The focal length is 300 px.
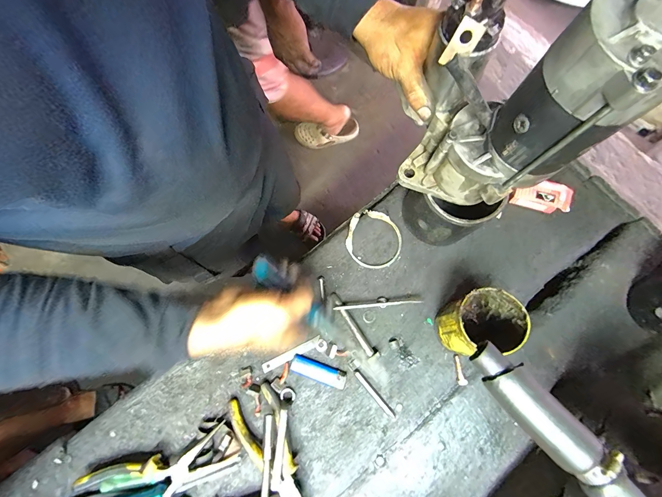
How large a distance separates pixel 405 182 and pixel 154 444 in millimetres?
477

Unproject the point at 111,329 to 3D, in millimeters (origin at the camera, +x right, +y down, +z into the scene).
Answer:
(-202, 75, 281)

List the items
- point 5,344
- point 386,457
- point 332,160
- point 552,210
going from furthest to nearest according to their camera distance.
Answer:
point 332,160 > point 552,210 > point 386,457 > point 5,344

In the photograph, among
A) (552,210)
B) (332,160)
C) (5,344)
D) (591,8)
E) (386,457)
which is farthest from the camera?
(332,160)

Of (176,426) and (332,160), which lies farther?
(332,160)

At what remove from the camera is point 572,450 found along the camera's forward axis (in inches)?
7.59

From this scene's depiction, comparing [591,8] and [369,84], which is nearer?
[591,8]

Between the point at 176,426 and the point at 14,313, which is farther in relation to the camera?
the point at 176,426

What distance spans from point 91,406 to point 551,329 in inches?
53.68

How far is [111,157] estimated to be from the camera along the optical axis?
9.00 inches

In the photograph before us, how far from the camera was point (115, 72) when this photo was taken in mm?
196

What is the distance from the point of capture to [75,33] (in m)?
0.169

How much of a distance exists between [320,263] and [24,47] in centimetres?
36.9

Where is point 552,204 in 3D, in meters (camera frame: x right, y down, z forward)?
(0.334, -0.066, 0.456)

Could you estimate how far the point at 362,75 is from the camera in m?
1.376

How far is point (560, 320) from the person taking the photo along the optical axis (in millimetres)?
437

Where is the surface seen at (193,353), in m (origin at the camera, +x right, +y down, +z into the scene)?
(-0.132, 0.101, 0.292)

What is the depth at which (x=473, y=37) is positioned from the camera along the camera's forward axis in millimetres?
216

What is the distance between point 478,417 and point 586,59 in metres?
0.409

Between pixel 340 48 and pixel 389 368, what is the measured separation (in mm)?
1399

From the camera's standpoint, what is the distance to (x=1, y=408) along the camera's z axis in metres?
0.914

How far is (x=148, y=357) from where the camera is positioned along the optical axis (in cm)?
28.8

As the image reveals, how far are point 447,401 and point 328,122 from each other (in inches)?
39.78
